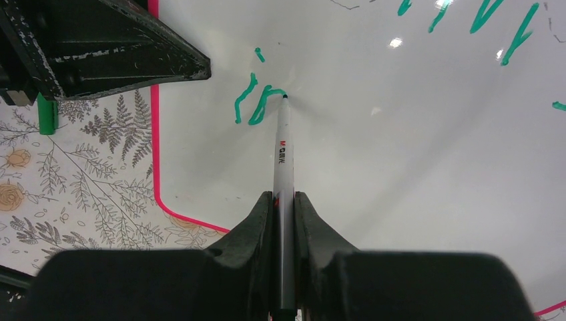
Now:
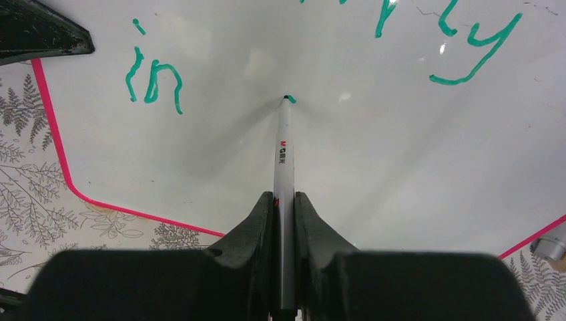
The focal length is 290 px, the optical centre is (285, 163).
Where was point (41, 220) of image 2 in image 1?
[131, 234]
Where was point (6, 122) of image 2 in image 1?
[101, 140]
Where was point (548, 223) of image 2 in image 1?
out of view
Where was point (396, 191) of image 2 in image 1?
[496, 216]
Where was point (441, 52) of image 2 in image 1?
out of view
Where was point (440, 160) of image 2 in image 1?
[553, 187]
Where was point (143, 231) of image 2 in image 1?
hidden
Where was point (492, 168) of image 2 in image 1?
out of view
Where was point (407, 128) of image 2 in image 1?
[524, 156]
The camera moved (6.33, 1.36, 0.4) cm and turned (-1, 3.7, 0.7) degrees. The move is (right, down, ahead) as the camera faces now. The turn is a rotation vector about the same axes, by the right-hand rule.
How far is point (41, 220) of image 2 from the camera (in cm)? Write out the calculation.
Same point in image 1: (131, 234)
Lens distortion: small
With the camera's turn undone = (131, 234) rotated by (1, -3.7, -0.7) degrees = (108, 233)
Parallax in x = 108 − 41 = 67 px
Pixels from centre = 108 − 285 = -177 px
Depth = (focal length × move right − pixels from centre × move ahead) / parallax = (290 × 6.33 − (-177) × 0.4) / 67 = (1835.7 − (-70.8)) / 67 = 1906.5 / 67 = 28.5 cm
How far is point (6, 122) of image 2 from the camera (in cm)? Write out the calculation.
Same point in image 1: (101, 140)
Lens distortion: small
With the camera's turn undone = (101, 140) rotated by (1, -3.7, -0.7) degrees = (73, 136)
Parallax in x = 73 − 6 = 67 px
Pixels from centre = 73 − 285 = -212 px
Depth = (focal length × move right − pixels from centre × move ahead) / parallax = (290 × 6.33 − (-212) × 0.4) / 67 = (1835.7 − (-84.8)) / 67 = 1920.5 / 67 = 28.7 cm
